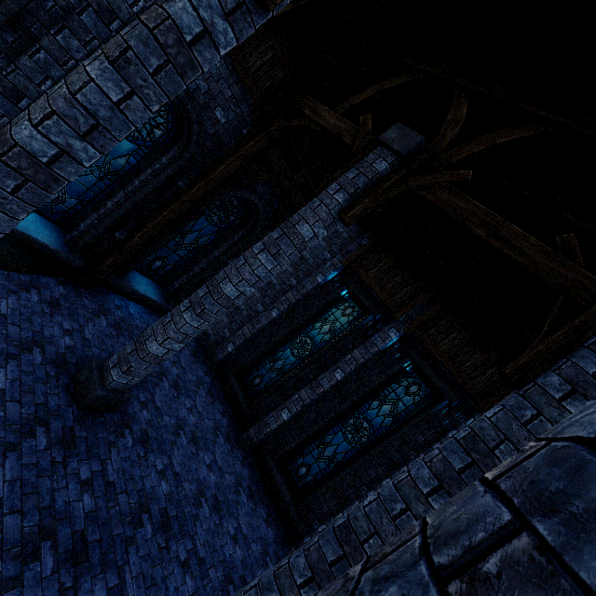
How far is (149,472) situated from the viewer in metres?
5.44

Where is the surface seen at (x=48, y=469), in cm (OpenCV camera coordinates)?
(-343, 236, 410)

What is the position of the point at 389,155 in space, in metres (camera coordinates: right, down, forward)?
(1.51, -2.36, 4.91)

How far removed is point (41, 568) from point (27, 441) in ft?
5.03

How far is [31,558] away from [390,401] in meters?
7.44

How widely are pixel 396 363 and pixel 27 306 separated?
8.47 meters

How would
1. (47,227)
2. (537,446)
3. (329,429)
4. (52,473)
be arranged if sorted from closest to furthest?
(537,446)
(52,473)
(47,227)
(329,429)

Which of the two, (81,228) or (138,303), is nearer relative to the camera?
(81,228)

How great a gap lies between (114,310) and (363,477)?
7.73m

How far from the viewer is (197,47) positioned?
2.61 m

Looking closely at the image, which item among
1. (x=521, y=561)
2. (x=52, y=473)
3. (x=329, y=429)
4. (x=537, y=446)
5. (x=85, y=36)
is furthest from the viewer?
(x=329, y=429)

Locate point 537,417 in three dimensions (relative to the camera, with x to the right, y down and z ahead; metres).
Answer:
(2.39, 1.19, 2.97)

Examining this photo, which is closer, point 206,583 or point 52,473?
point 52,473

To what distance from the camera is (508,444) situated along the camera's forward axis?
9.75 feet

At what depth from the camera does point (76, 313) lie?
6.54 m

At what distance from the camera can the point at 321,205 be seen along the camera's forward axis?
5.02 m

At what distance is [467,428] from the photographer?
3203 mm

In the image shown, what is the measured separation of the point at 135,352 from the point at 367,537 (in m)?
4.38

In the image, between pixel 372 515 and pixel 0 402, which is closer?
pixel 372 515

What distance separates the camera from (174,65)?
2.61 metres

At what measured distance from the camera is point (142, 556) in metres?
4.40

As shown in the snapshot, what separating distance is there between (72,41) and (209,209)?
4.22 meters

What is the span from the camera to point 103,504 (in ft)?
14.5
